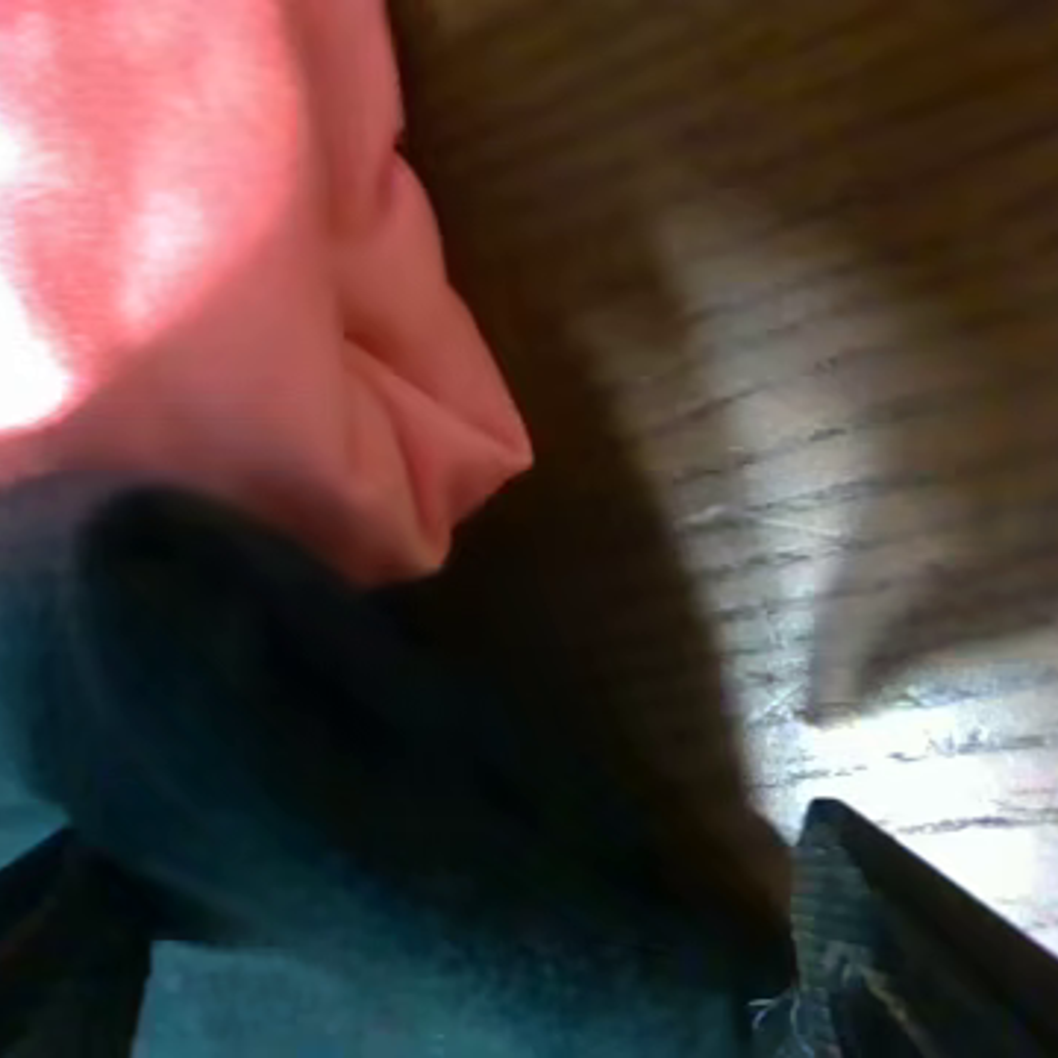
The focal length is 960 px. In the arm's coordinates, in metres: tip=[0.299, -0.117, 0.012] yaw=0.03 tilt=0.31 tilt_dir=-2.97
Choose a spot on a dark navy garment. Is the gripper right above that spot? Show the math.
Dark navy garment: at (63, 659)
Where the gripper would land: (474, 875)
Gap right in the image: about -0.032 m
Gap up in the image: about 0.028 m
Image right, in the arm's axes = (cos(yaw), sin(yaw)) = (cos(0.03), sin(0.03)) = (1.000, 0.030)
Image up, in the arm's axes = (-sin(yaw), cos(yaw)) = (-0.030, 1.000)
Move = gap right * image right + gap up * image up = -0.032 * (1.000, 0.030) + 0.028 * (-0.030, 1.000) = (-0.033, 0.027) m
New position = tip + move = (0.299, -0.117) + (-0.033, 0.027) = (0.266, -0.090) m
Length of the move = sqrt((-0.033)^2 + 0.027^2) = 0.043 m
Lined up (within 0.02 m)? 0.043 >= 0.02, so no
